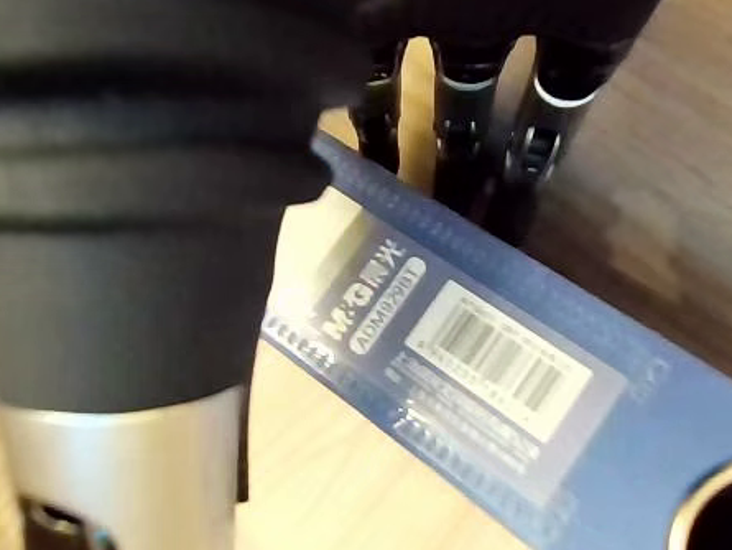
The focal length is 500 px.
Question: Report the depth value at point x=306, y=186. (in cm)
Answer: 6.0 cm

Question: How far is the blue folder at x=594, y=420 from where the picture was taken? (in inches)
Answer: 4.4 in

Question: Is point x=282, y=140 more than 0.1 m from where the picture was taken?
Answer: No

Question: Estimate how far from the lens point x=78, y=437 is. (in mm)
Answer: 55 mm

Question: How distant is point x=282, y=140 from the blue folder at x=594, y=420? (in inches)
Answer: 3.9 in

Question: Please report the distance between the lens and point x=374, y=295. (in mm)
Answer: 126 mm

